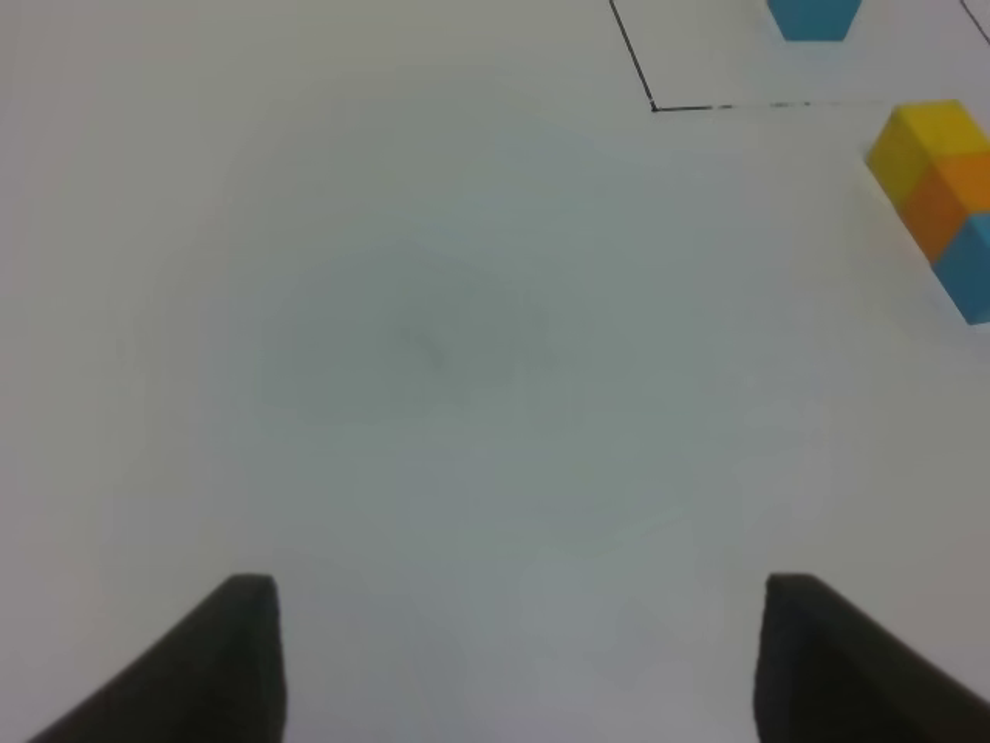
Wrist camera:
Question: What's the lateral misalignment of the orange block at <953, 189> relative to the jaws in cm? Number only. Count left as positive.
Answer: -21.6

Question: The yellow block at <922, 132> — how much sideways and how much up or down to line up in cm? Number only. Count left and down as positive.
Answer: -20.9, -0.2

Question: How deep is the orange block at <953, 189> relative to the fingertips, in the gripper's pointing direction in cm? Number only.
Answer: 35.3

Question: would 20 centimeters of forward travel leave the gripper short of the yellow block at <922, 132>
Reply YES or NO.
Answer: YES

